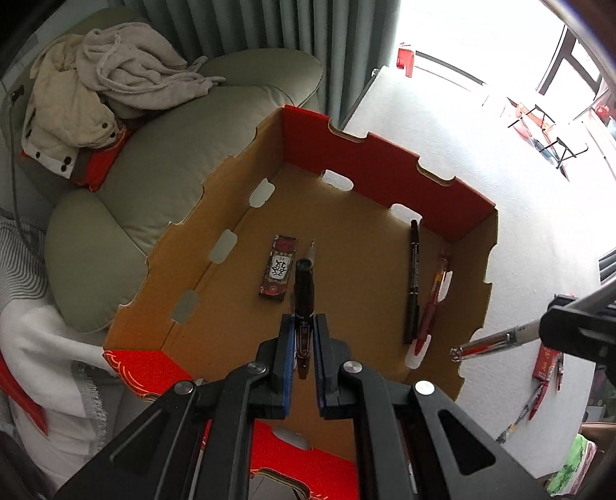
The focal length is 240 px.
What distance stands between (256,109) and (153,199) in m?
0.308

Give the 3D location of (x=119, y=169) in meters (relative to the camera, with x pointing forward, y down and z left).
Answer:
(0.447, -0.244, 0.481)

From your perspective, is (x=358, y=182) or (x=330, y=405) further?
(x=358, y=182)

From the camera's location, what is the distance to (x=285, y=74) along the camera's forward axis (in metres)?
0.495

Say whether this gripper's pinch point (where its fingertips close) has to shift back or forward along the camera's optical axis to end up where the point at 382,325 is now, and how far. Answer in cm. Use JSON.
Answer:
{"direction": "forward", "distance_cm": 8.4}

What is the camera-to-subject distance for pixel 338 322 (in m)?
0.216

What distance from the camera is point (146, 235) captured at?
369 millimetres

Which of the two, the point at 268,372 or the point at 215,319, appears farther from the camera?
the point at 215,319

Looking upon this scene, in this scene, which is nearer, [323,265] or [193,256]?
[193,256]

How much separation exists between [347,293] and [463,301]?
112mm

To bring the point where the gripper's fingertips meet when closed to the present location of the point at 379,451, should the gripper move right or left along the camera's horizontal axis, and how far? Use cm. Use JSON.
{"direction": "right", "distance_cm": 1.9}

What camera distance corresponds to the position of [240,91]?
0.476 meters

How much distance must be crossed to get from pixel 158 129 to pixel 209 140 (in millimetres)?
205

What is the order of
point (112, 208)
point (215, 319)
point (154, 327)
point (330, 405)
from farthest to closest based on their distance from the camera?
1. point (112, 208)
2. point (215, 319)
3. point (154, 327)
4. point (330, 405)

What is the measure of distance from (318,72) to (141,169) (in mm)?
550

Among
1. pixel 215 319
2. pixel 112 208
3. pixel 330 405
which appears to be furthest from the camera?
pixel 112 208

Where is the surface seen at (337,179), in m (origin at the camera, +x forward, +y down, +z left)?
(0.270, -0.100, -0.041)

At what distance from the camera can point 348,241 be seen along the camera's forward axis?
24.4cm

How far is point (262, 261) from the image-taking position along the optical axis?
0.238 metres

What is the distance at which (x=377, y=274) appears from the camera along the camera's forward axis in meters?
0.231

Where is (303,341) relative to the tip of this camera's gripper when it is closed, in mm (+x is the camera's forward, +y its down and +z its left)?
(-20, 3, 0)

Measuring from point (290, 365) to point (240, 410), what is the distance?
0.028m

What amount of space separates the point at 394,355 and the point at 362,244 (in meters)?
0.118

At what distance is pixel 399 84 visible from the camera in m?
0.378

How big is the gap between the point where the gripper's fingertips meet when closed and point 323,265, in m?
0.112

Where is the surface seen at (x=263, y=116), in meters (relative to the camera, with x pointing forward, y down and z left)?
(0.470, -0.339, 0.091)

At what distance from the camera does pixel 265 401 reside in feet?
0.218
